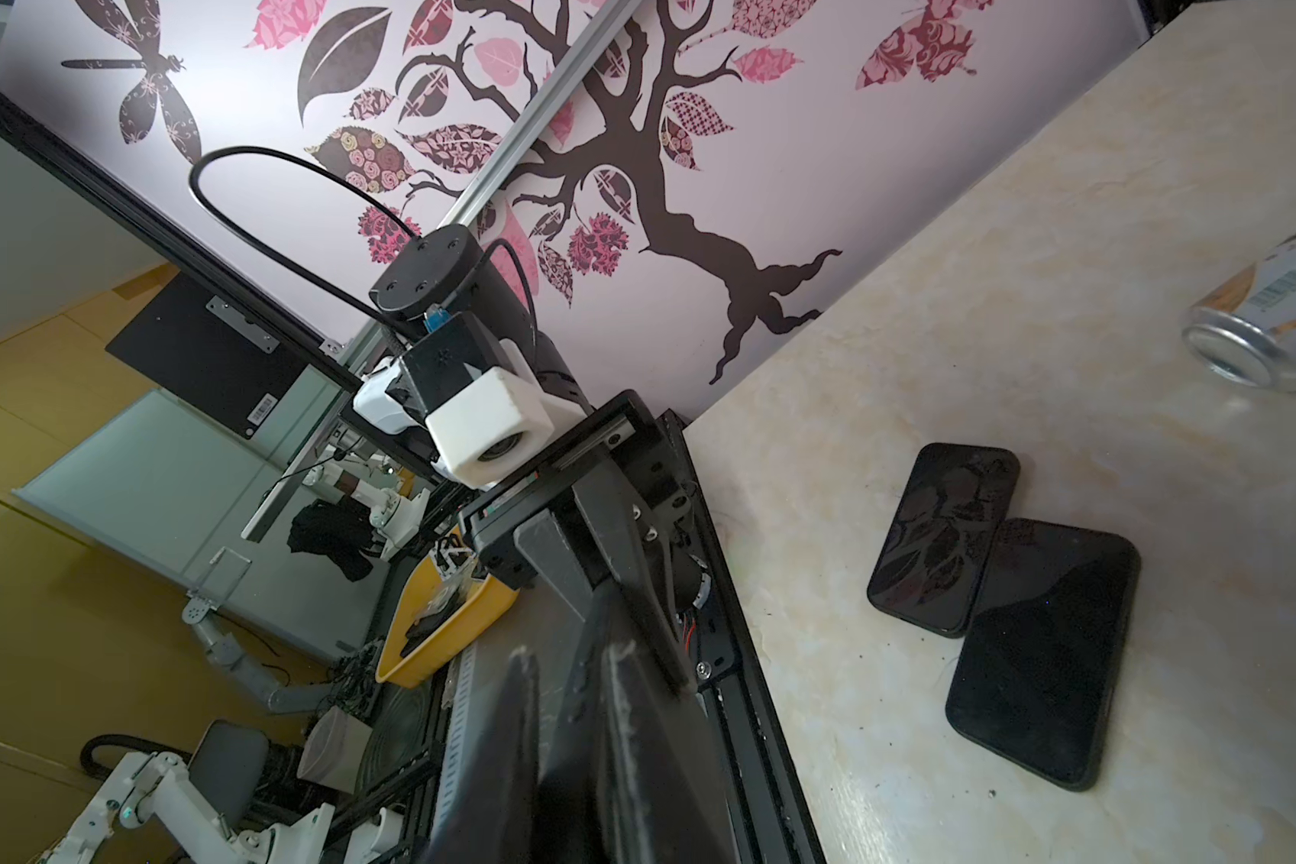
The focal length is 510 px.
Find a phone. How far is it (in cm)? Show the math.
Pixel: (1033, 681)
Edge pixels: (1016, 763), (1065, 526)
Apparent size = sqrt((1065 - 1016)^2 + (763 - 526)^2) = 242 px
Real size ≈ 14.9 cm
Distance = focal length * real size / apparent size = 510 * 14.9 / 242 = 31.4 cm
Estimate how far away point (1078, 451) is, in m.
0.38
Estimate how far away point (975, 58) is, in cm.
62.4
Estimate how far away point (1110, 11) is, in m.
0.60
